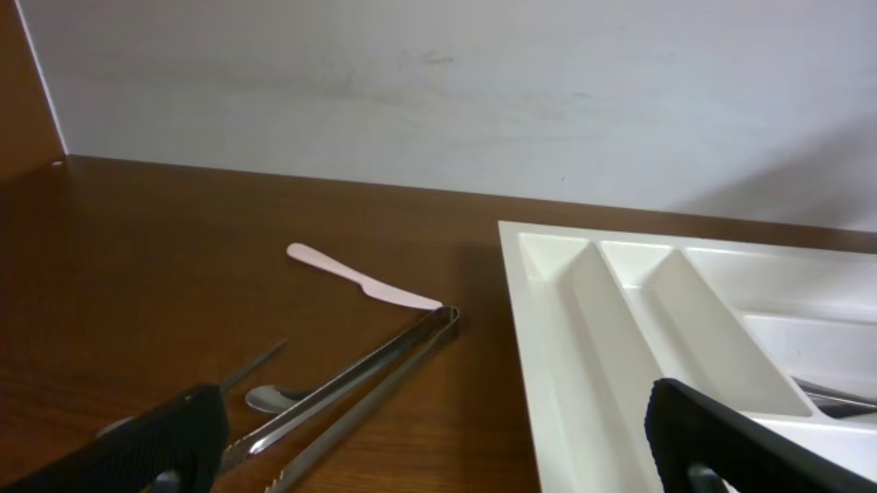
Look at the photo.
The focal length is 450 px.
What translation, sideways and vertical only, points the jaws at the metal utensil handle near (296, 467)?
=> left: 3.2 inches / down: 5.9 inches
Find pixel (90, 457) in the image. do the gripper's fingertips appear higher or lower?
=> higher
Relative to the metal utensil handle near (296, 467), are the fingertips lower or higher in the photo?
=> higher
